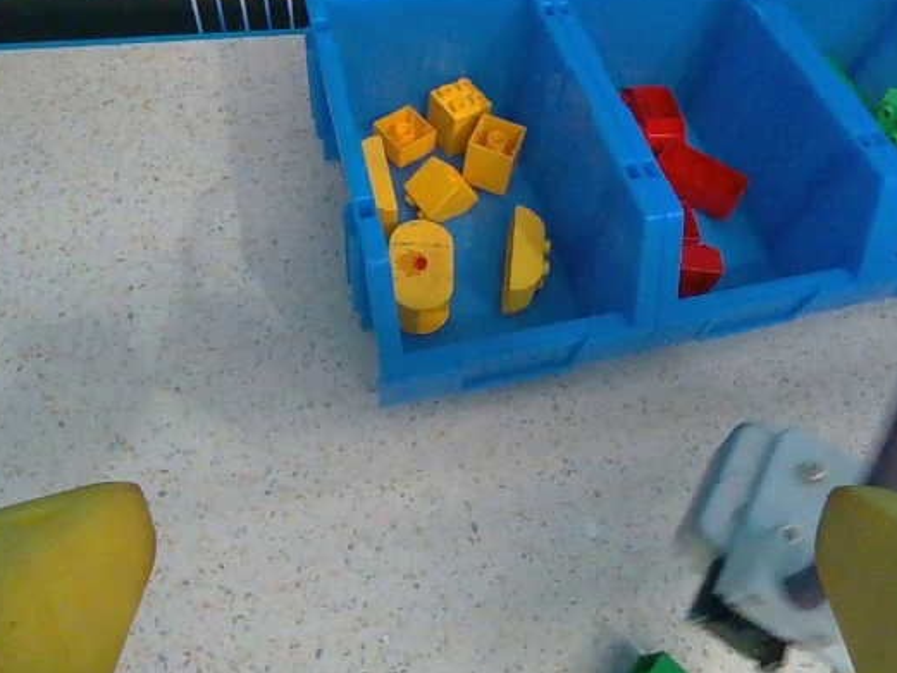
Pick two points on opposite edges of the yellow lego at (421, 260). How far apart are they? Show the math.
Actual size ~ 6.8 cm
Opposite edges: (421, 221), (421, 333)
Apparent size = 333 - 221 = 112 px
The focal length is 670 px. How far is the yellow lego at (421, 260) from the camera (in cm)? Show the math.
Depth = focal length * actual size / apparent size = 670 * 6.8 / 112 = 40.7 cm
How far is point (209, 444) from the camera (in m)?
0.360
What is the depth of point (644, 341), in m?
0.382
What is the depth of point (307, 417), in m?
0.375
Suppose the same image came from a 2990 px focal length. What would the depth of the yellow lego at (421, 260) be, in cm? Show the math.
Depth = focal length * actual size / apparent size = 2990 * 6.8 / 112 = 181.5 cm
